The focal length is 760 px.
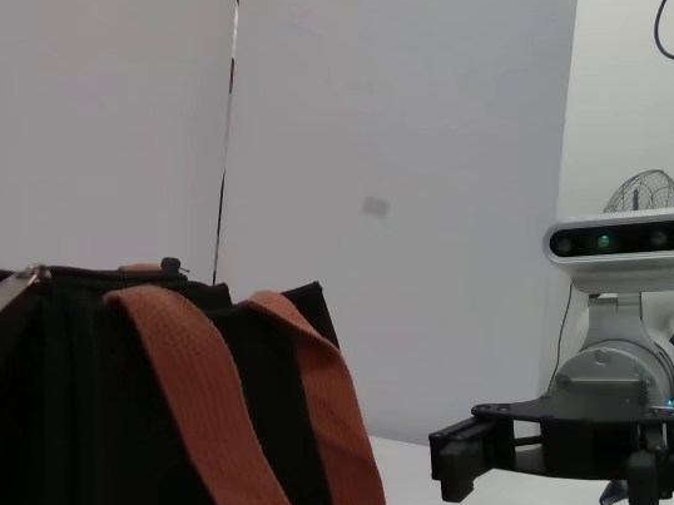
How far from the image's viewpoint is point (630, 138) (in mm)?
1776

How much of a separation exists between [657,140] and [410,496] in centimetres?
137.0

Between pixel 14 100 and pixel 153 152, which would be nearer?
pixel 14 100

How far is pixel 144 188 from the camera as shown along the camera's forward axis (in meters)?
0.757

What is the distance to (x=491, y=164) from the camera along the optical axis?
81.8cm

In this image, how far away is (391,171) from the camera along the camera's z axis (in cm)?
84.4

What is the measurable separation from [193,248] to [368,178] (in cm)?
21.1

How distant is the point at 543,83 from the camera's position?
803mm

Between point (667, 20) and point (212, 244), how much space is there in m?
1.337

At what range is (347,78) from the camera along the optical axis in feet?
2.790

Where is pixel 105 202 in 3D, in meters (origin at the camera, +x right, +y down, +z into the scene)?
(-0.210, -0.046, 0.702)

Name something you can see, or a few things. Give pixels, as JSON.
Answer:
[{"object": "strap", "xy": [227, 439]}]

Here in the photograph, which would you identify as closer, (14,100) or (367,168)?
(14,100)

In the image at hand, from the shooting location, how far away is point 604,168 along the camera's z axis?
70.56 inches

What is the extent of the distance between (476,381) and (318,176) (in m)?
0.288

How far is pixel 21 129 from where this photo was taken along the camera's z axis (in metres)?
0.602

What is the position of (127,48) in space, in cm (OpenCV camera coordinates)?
(-19.3, -18.8, 71.3)
